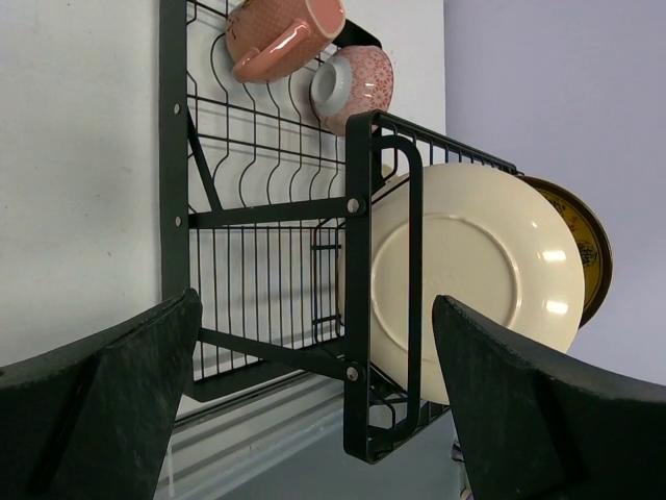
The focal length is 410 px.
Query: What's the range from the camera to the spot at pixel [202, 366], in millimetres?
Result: 403
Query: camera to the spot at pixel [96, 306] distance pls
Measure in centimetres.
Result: 34.7
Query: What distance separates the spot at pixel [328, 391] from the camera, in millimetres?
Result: 578
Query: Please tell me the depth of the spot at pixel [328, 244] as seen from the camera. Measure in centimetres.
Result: 56.6
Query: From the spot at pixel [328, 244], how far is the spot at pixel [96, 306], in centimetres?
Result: 30.1
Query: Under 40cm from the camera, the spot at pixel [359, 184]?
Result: Yes
